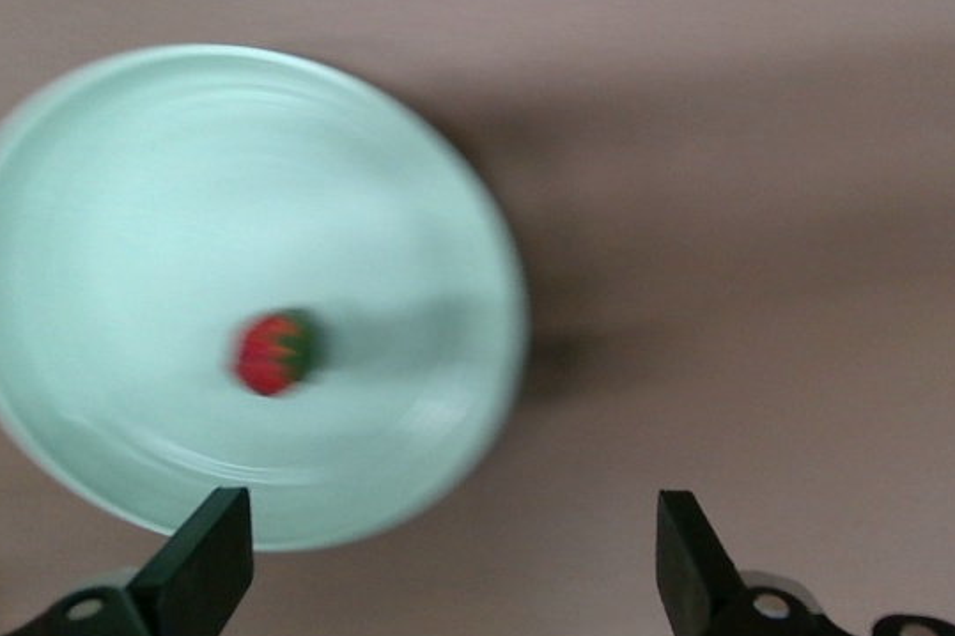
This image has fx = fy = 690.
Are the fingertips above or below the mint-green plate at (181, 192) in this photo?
below

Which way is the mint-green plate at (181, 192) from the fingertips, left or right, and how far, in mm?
left by 107

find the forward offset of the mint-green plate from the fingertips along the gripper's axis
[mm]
93

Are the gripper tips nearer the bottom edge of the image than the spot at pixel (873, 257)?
yes

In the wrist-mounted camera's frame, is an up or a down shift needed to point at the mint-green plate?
up

